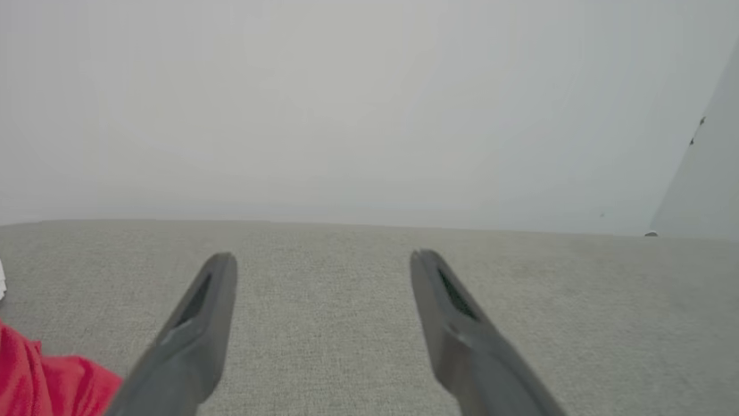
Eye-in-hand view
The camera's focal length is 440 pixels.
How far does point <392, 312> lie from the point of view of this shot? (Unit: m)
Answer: Around 0.336 m
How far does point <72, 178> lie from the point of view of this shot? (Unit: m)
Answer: Around 0.529 m
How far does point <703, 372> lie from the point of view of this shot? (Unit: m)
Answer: Around 0.324 m
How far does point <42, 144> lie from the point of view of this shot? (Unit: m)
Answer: Around 0.502 m
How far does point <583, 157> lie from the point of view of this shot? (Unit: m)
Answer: Around 0.709 m
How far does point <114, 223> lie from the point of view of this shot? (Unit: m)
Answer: Around 0.435 m
